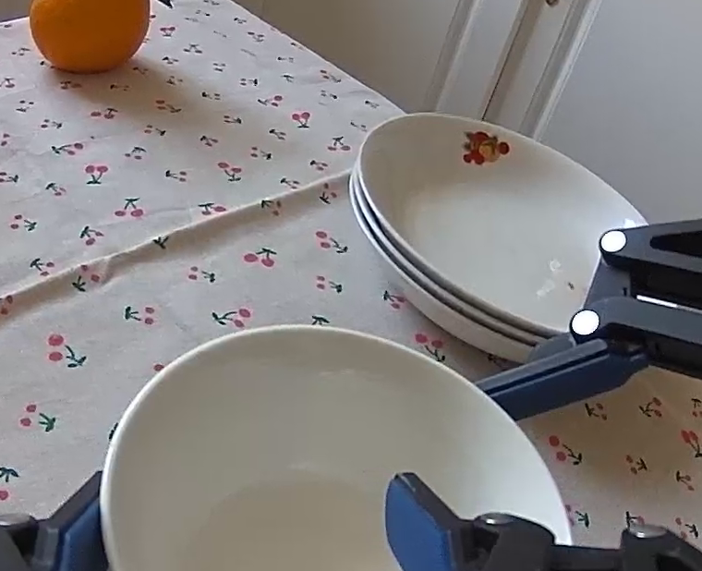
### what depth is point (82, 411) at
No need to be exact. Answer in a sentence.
The depth of point (82, 411) is 9 inches.

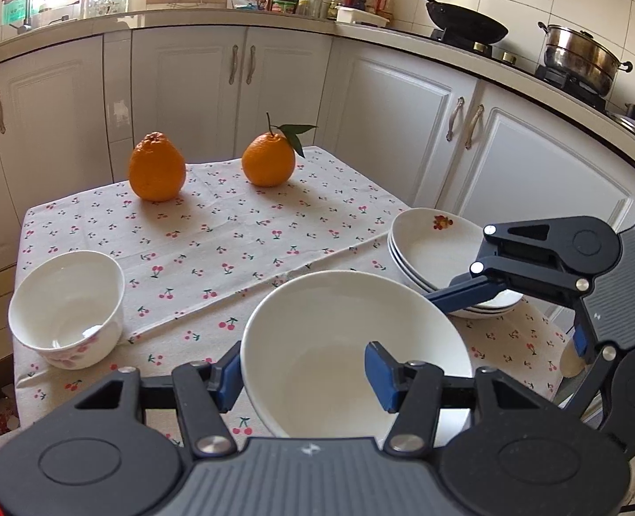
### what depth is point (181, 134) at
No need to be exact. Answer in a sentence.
The depth of point (181, 134) is 39 inches.

